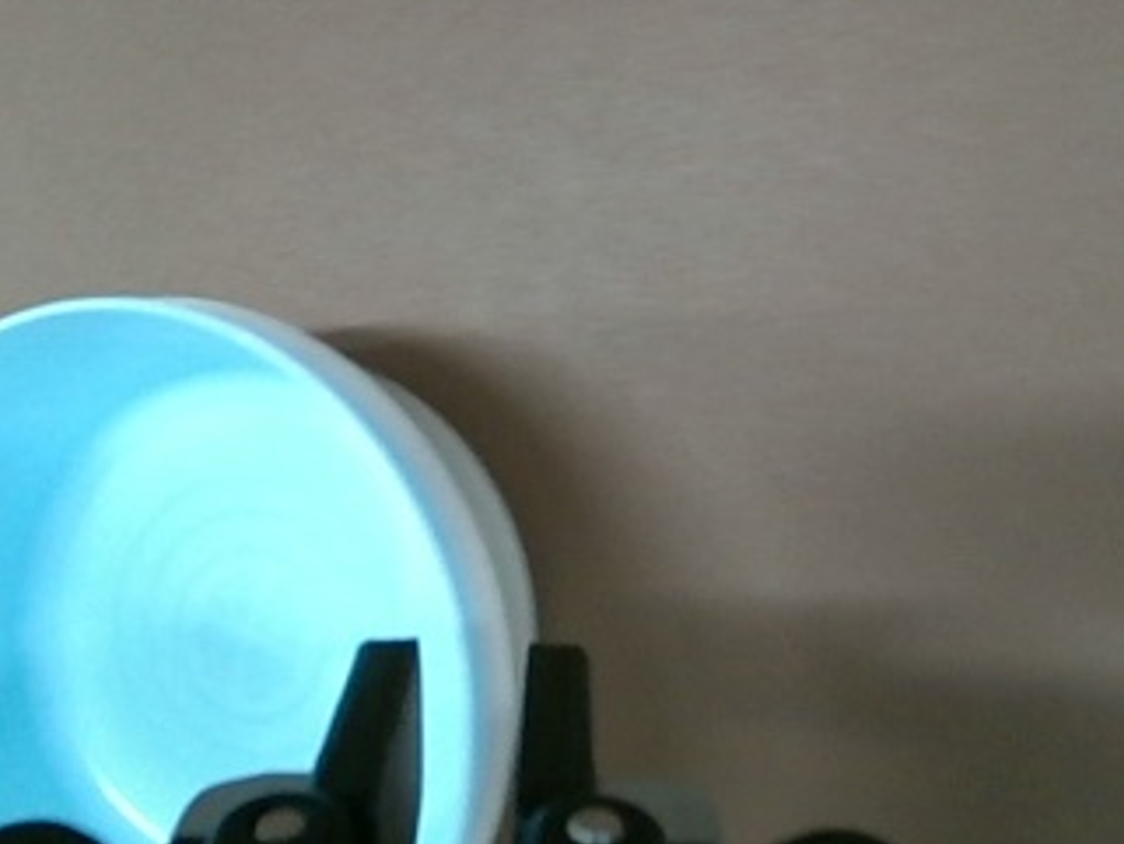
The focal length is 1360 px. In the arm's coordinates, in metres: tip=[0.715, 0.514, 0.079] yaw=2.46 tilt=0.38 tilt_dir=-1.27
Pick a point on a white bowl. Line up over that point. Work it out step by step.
White bowl: at (103, 569)
Where the gripper would land: (641, 608)
Error right in the image ≈ -0.096 m
Error up in the image ≈ 0.007 m
Image right, in the arm's axes = (cos(yaw), sin(yaw)) = (cos(2.46), sin(2.46)) = (-0.777, 0.630)
Image up, in the arm's axes = (-sin(yaw), cos(yaw)) = (-0.630, -0.777)
Move = error right × image right + error up × image up = -0.096 × (-0.777, 0.630) + 0.007 × (-0.630, -0.777) = (0.070, -0.066) m
New position = tip + move = (0.715, 0.514) + (0.070, -0.066) = (0.785, 0.448) m
Distance to move = √(0.070² + (-0.066)²) = 0.096 m
Already lined up (within 0.02 m)? 0.096 ≥ 0.02, so no
